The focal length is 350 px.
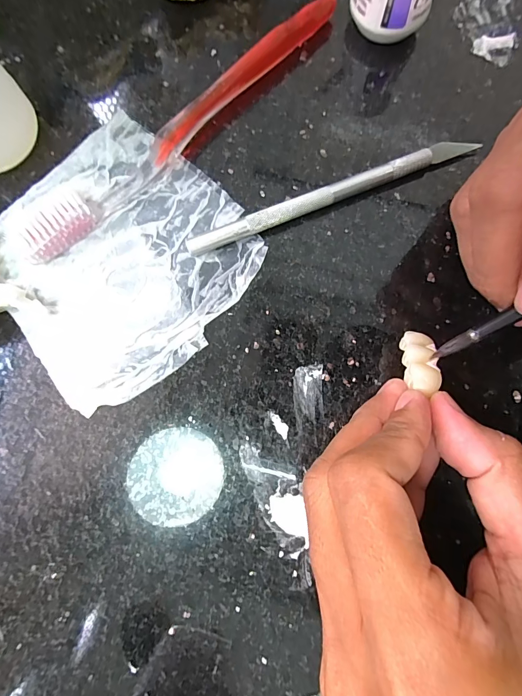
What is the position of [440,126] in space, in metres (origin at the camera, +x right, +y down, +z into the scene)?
(0.086, -0.106, 0.165)

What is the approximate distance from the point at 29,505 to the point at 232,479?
81mm

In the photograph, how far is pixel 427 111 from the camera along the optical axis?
16.6 centimetres

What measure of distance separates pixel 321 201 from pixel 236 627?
0.571 ft

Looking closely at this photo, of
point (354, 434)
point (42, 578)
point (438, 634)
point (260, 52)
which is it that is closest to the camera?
point (438, 634)

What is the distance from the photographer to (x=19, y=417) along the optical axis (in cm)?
15.0

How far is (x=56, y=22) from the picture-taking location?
0.605ft

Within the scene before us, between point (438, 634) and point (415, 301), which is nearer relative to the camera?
point (438, 634)

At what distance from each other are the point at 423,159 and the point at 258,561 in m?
0.182

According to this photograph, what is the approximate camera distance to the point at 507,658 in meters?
0.072

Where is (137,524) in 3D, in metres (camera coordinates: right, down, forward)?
(-0.048, 0.069, 0.141)

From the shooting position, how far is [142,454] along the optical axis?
14.5 centimetres

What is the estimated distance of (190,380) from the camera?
150 millimetres

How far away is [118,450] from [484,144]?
212 millimetres

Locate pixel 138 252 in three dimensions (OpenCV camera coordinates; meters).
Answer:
(-0.055, -0.043, 0.160)

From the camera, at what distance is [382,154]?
0.536 ft

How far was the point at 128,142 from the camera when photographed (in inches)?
6.67

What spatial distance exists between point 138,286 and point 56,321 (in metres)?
0.038

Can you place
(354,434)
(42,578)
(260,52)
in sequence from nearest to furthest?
(354,434)
(42,578)
(260,52)

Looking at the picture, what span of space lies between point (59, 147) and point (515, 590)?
242 millimetres

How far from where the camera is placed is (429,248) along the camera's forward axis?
0.509ft

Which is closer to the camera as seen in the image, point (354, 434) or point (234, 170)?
point (354, 434)

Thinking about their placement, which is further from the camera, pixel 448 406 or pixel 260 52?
pixel 260 52
